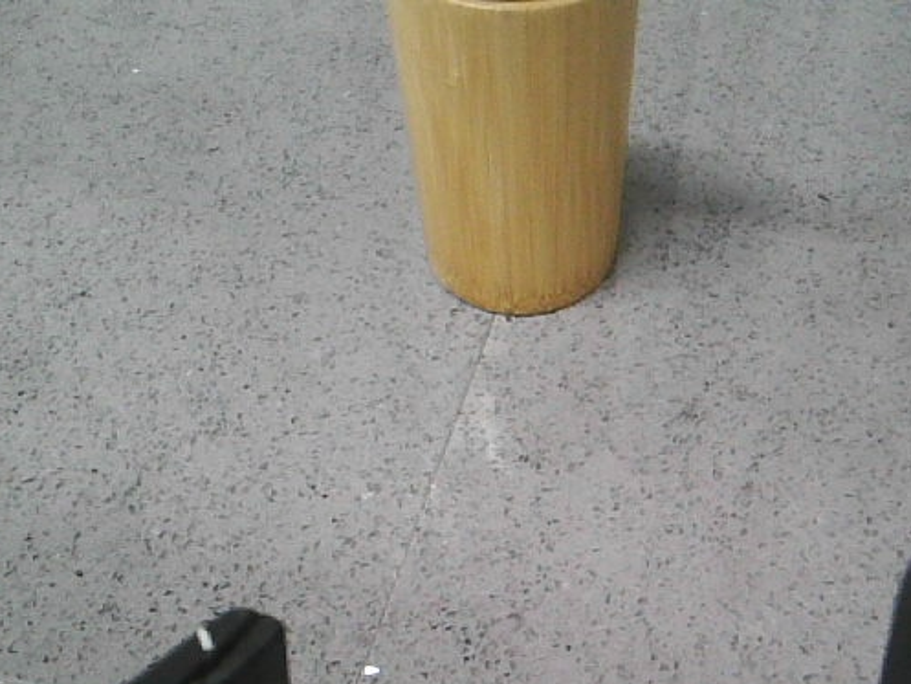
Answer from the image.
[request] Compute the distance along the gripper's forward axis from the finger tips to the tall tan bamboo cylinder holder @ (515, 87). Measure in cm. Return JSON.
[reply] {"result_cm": 19.5}
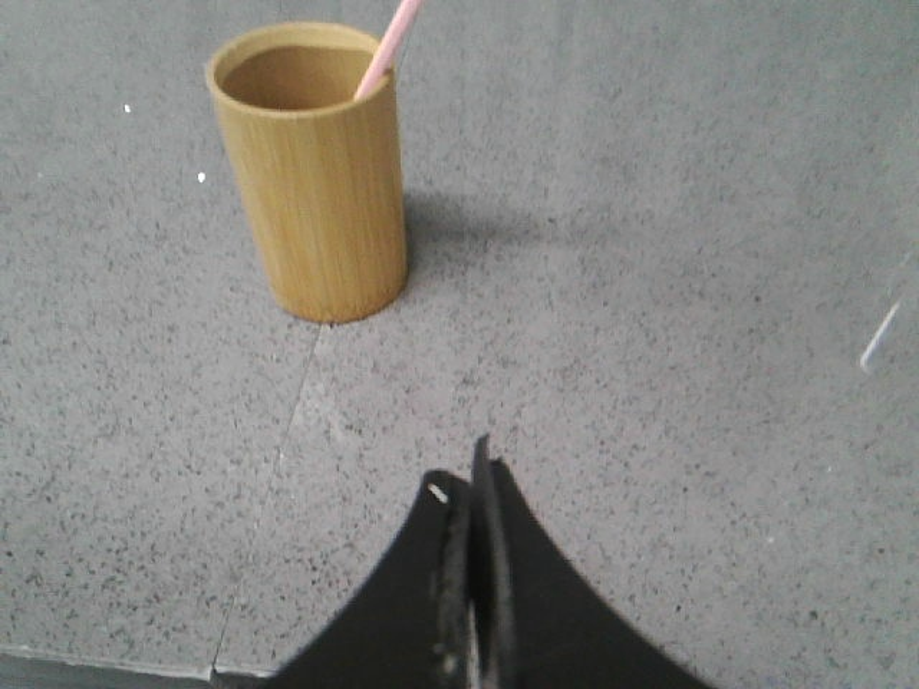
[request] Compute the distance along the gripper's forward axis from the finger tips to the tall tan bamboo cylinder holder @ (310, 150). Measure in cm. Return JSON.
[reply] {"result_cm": 20.9}
